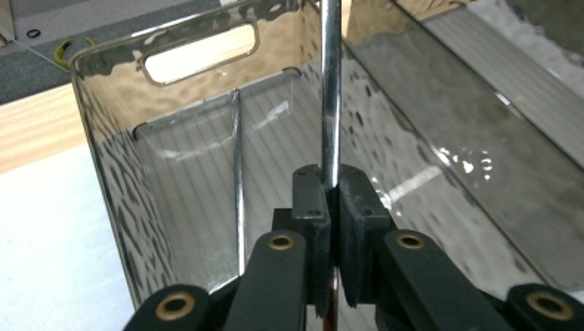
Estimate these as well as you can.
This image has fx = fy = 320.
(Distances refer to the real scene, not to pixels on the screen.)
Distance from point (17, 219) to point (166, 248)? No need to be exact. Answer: 0.11 m
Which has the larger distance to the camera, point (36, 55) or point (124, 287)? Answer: Point (36, 55)
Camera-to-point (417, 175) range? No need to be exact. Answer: 0.18 m
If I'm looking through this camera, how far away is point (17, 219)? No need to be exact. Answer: 0.22 m
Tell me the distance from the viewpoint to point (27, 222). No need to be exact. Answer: 0.22 m
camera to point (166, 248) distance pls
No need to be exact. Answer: 0.20 m
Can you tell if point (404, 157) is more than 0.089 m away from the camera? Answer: Yes
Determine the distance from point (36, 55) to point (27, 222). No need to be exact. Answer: 1.41 m
